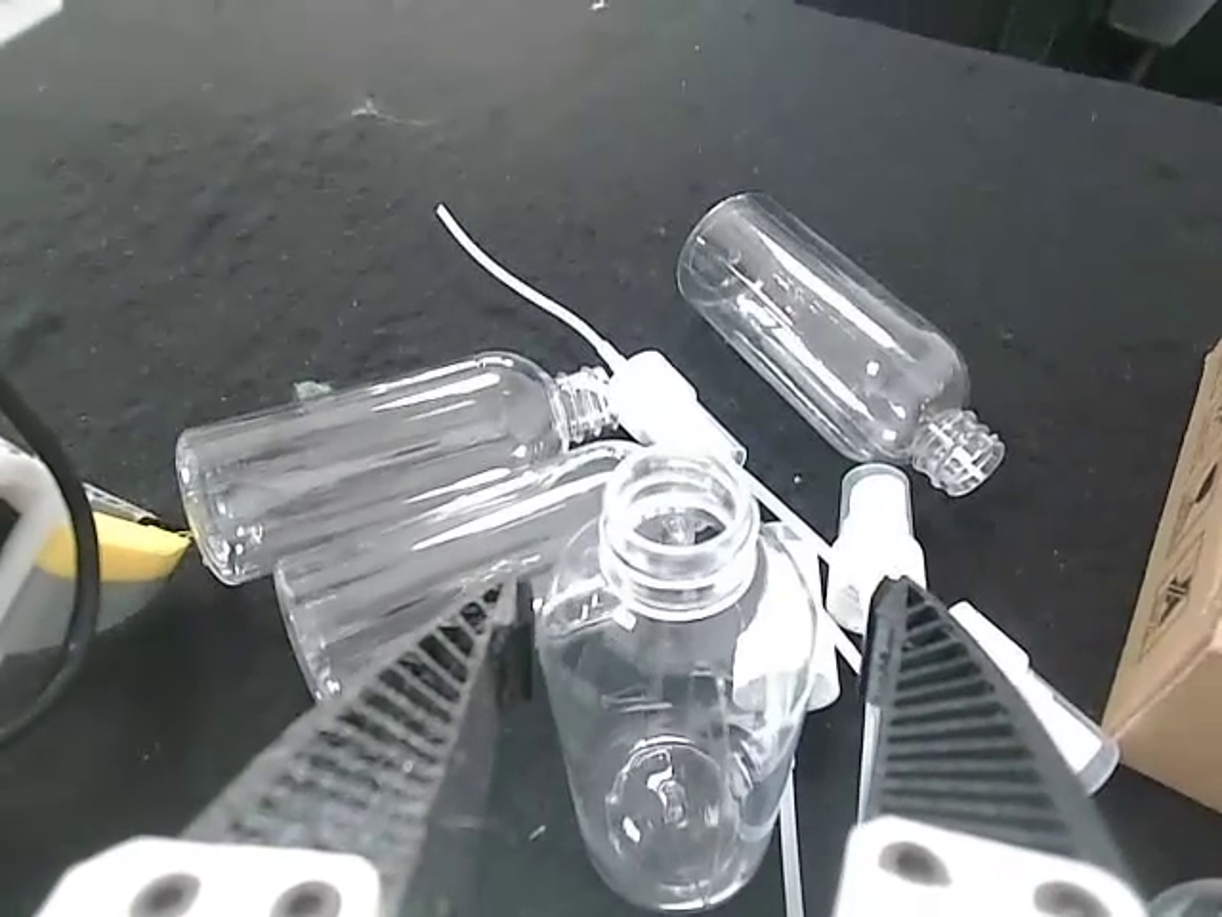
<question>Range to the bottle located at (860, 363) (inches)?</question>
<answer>Approx. 9.0 inches</answer>
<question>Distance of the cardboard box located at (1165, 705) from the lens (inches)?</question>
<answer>Approx. 6.5 inches</answer>
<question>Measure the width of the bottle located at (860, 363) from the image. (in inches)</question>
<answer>Approx. 1.6 inches</answer>
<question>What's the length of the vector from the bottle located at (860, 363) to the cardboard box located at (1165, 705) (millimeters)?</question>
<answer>Approx. 104 millimeters</answer>
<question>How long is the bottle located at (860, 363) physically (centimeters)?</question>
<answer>Approx. 11.0 centimeters</answer>
